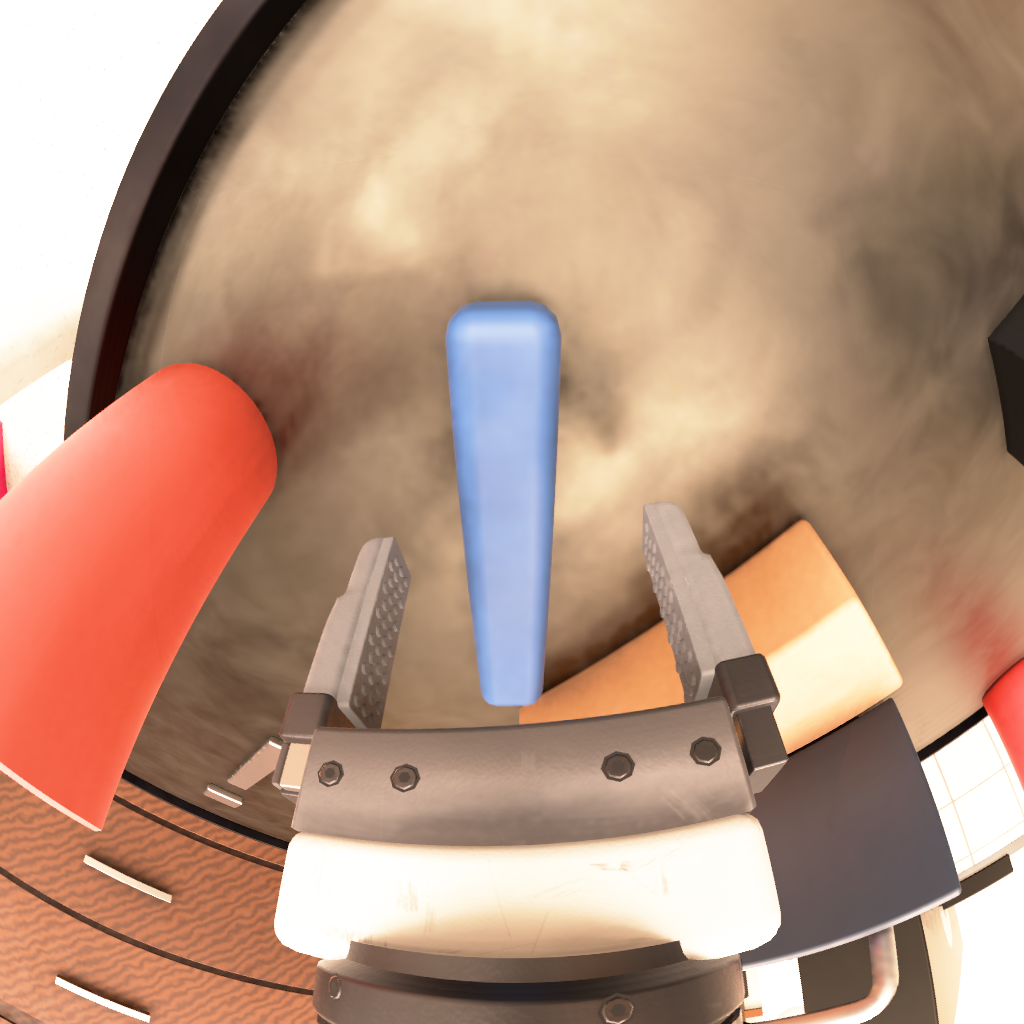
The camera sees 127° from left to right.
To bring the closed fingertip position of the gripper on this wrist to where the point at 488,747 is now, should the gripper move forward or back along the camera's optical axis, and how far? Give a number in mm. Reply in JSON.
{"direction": "back", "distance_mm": 67}

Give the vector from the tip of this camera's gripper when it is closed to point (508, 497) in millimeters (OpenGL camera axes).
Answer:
(-3, 13, -4)

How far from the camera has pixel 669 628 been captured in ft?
0.329

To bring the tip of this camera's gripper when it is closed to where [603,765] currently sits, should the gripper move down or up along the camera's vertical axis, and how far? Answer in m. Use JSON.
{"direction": "down", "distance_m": 0.027}

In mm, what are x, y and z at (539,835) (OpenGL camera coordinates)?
(4, -43, -51)

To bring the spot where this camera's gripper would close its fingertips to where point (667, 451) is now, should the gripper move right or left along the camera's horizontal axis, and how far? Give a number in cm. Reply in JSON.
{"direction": "right", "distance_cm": 5.0}

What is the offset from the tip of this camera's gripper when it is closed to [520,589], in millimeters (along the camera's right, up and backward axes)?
(1, -18, -27)

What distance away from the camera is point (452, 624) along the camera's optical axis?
20.3 centimetres

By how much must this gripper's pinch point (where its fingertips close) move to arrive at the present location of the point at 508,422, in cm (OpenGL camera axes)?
(-0.3, 3.2, 1.1)

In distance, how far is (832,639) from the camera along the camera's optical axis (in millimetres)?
137

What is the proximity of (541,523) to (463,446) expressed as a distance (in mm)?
35

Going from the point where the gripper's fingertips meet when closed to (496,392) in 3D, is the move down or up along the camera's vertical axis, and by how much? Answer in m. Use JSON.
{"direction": "up", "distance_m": 0.039}

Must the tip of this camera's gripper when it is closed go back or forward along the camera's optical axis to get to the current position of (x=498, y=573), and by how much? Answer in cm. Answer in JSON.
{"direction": "forward", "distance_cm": 2.2}

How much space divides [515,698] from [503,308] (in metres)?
0.167

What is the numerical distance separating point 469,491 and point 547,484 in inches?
0.89

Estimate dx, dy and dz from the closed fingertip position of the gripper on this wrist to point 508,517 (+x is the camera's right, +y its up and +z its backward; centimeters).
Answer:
(-0.3, 0.7, -0.8)

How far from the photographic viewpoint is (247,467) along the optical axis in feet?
0.425

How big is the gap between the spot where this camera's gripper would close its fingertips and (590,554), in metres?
0.055

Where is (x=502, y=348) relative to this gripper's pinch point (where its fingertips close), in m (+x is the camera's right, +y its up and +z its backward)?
(-0.005, 0.048, 0.023)

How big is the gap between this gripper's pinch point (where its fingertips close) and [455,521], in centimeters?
4.4
